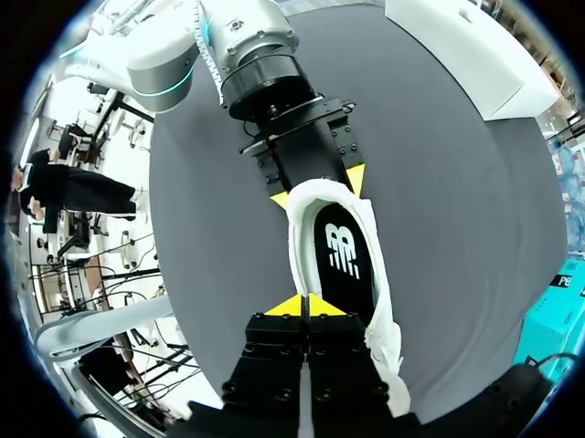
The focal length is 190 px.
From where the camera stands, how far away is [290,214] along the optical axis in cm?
14.5

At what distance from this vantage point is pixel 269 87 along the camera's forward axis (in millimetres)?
106

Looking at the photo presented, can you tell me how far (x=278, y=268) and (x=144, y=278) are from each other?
6.064ft

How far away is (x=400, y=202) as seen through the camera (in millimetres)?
222

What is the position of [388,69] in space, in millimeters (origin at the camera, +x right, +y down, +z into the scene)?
(142, -268, 228)

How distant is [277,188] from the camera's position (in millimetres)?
204

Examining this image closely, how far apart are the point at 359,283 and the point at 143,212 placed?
1943 millimetres

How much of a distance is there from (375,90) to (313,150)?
0.479 ft

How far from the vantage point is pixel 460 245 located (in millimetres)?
201

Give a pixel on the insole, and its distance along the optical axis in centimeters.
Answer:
(344, 255), 19.0 centimeters

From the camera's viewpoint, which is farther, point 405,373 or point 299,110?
point 405,373

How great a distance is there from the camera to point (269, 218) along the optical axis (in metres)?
0.254

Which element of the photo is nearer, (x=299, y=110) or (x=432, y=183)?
(x=299, y=110)

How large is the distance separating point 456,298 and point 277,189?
0.940ft

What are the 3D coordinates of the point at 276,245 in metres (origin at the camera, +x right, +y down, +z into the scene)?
(-0.039, 0.028, 0.250)

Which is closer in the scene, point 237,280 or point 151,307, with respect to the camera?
point 237,280

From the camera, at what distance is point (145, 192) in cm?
134.3

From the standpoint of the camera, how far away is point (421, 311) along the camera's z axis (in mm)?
208
